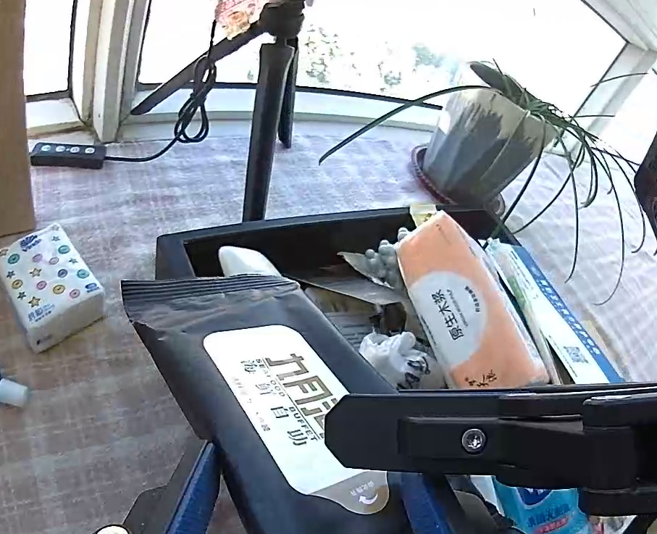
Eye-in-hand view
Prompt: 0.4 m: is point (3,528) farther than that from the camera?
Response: No.

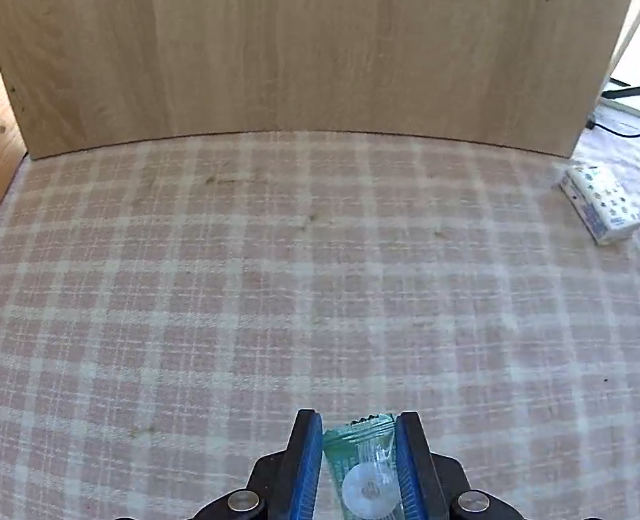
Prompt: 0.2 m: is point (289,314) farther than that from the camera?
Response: Yes.

